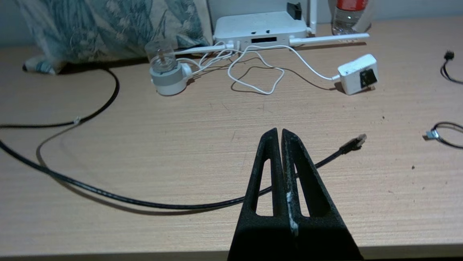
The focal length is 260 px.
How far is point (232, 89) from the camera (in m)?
0.503
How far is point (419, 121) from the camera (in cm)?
40.4
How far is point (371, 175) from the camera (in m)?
0.341
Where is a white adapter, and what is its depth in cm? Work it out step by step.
Position in the image: (359, 71)
Endpoints: (351, 61), (363, 89)
Size in pixels = √((363 − 351)² + (89 − 61)²) = 30 px
Physical size ≈ 5.3 cm
Depth = focal length × physical size / size in pixels = 260 × 5.3 / 30 = 45.9 cm
